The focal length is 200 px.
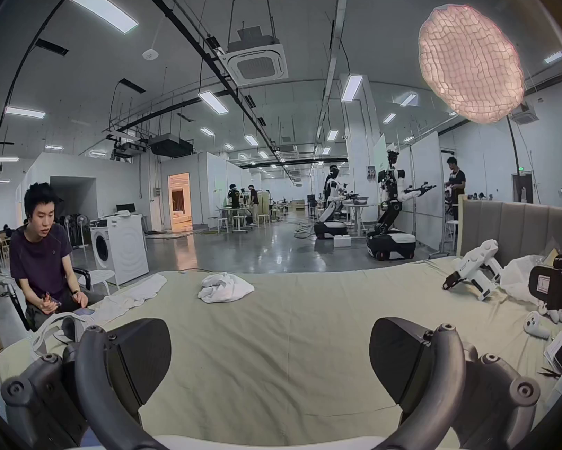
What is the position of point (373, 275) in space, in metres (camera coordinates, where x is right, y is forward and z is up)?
(0.463, 0.895, -0.248)

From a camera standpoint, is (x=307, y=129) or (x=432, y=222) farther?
(x=307, y=129)

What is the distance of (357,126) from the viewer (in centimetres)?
546.7

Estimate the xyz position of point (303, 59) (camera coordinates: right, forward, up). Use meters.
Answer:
(0.664, 4.072, 4.462)

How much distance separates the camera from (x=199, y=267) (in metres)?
2.828

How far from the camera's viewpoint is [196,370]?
35.6cm

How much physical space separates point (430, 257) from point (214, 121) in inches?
304.73

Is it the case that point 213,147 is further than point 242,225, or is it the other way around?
point 213,147

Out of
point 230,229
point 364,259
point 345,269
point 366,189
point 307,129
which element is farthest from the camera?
point 307,129

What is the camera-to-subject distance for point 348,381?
319 millimetres

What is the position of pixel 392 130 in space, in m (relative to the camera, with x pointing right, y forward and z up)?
(4.213, 6.059, 3.519)

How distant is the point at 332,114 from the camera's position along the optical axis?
6.208 metres

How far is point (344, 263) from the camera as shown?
2538 mm

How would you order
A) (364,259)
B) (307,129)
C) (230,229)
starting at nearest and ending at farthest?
1. (364,259)
2. (230,229)
3. (307,129)

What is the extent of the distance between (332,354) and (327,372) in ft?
0.213

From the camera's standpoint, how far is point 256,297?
77.1 cm

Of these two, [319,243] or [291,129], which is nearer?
[319,243]

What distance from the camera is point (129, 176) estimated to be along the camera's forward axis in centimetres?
577.4

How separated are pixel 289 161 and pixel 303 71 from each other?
3.351 meters

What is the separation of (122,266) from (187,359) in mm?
2285

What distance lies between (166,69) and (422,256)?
7.005 m

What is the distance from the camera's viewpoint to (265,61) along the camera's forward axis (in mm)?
2520

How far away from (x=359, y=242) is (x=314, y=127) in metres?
5.418
